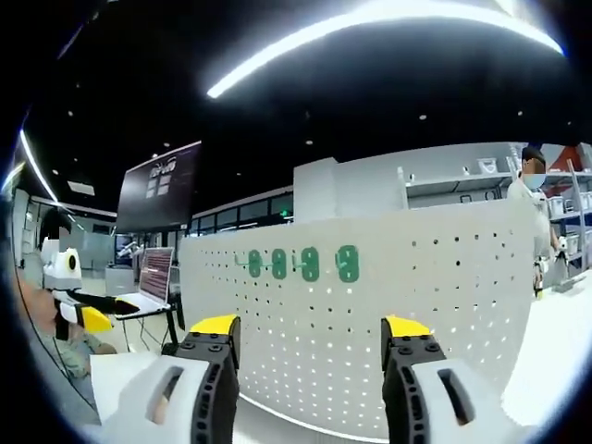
**Question:** Determine the distance from the surface at x=221, y=222 to the surface at x=385, y=178. (Unit: m) Reply in plain English.
**Answer:** Close to 4.19m.

**Question:** From the camera's point of view, is the surface at x=438, y=202 or the surface at x=221, y=222 farther away? Reply in plain English.
**Answer:** I think the surface at x=221, y=222.

**Question:** camera to the surface at x=376, y=170 distance pls
(Unit: m) Reply in plain English.
**Answer:** The surface at x=376, y=170 sits about 2.72m away.

**Question:** What depth would a depth sensor at the camera report for the surface at x=267, y=73? (Unit: m) Reply in plain English.
**Answer:** I'd estimate 1.52m.

**Question:** So how far away from us is the surface at x=220, y=300 in this picture? (Unit: m) Reply in plain English.
**Answer:** The surface at x=220, y=300 sits about 0.34m away.

**Question:** Determine the additional camera distance of the surface at x=385, y=178 over the surface at x=380, y=104. (Unit: m) Reply in plain English.
**Answer:** 0.76m more distance.

**Question:** Distance of the surface at x=376, y=170 relative to the surface at x=220, y=300? (Unit: m) Reply in plain English.
**Answer:** approx 2.84m

